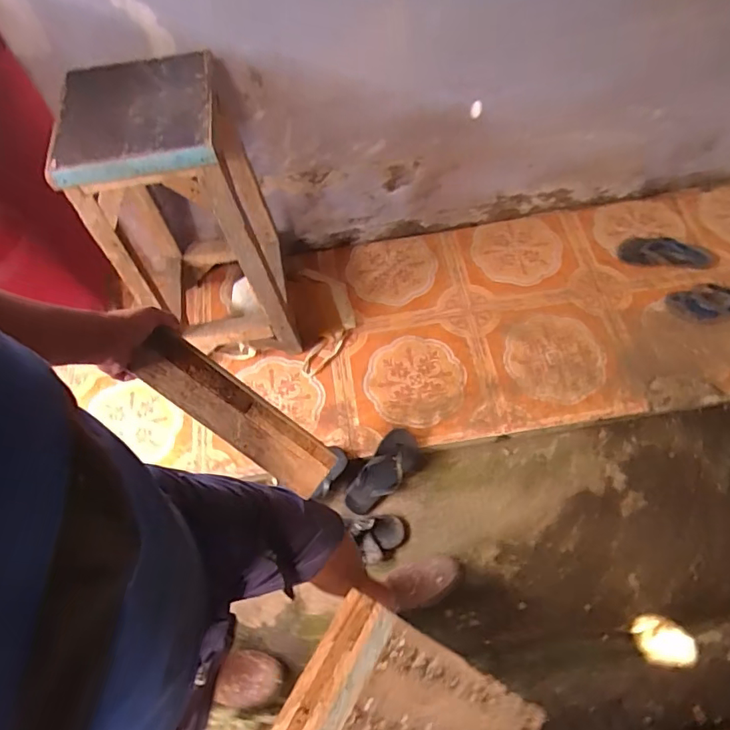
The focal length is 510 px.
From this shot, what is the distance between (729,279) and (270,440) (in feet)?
4.94

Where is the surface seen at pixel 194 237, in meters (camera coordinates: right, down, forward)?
(-0.475, -0.356, 1.453)

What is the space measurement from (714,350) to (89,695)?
161.8 cm

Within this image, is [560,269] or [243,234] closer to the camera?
[243,234]

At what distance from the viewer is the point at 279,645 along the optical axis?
118.3 centimetres

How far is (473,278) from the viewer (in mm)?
1579

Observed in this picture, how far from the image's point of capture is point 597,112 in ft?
4.63

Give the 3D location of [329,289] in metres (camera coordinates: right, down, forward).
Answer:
(-0.102, -0.222, 1.508)

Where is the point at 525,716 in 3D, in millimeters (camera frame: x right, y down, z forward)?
(253, 553, 779)

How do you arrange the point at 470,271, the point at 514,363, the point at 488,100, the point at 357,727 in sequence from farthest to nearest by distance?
the point at 470,271 → the point at 514,363 → the point at 488,100 → the point at 357,727

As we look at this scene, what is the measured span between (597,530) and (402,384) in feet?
2.04

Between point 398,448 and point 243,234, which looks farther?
point 398,448

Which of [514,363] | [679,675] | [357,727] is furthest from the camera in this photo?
[514,363]

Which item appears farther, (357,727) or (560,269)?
(560,269)

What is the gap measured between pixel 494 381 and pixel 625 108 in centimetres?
82.3

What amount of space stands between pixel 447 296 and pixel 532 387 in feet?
1.23

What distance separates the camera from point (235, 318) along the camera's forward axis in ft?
4.66

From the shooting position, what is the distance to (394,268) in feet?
5.28

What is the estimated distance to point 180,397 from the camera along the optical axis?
0.68 meters

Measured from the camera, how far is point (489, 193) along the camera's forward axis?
5.095 feet

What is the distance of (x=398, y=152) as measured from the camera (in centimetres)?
136.5

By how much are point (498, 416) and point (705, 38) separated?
1.04m

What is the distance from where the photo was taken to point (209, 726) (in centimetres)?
107.3
